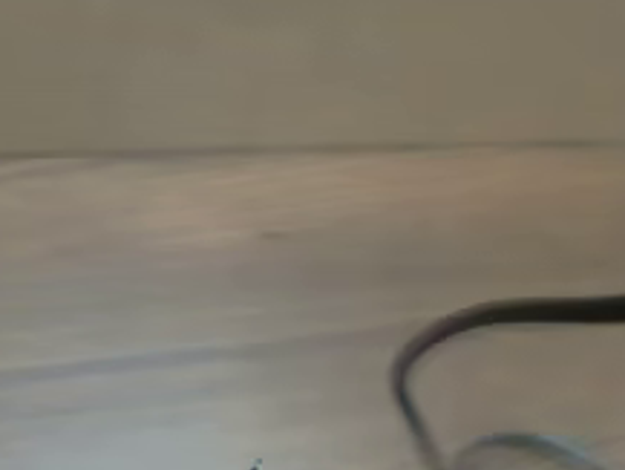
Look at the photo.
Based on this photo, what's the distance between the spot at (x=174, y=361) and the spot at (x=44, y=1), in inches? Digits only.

9.3

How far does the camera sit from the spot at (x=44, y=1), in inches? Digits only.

21.5

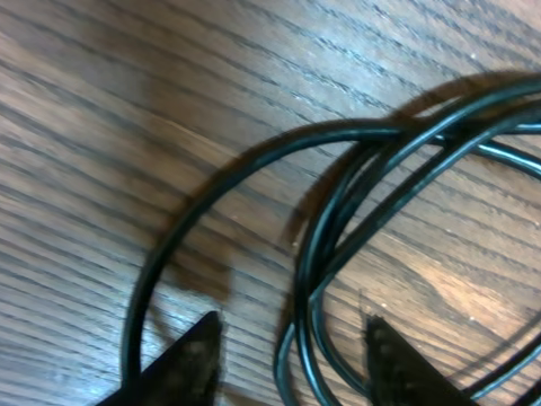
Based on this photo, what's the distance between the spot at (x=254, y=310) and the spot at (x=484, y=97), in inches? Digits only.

3.4

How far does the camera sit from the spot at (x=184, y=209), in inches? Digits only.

3.9

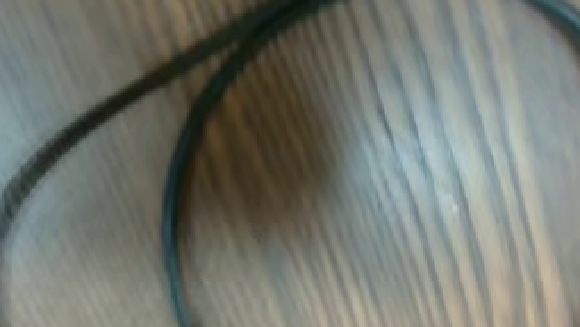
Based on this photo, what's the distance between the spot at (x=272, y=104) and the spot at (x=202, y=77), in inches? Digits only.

0.7

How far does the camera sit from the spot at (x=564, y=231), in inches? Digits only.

6.8

